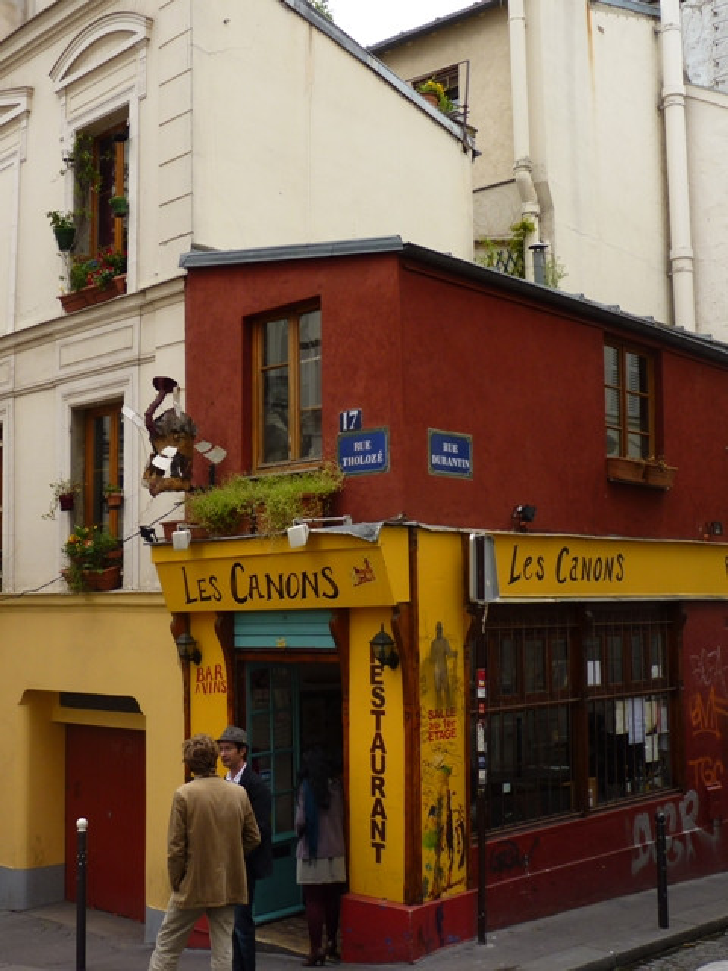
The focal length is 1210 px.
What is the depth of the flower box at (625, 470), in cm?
1200.8
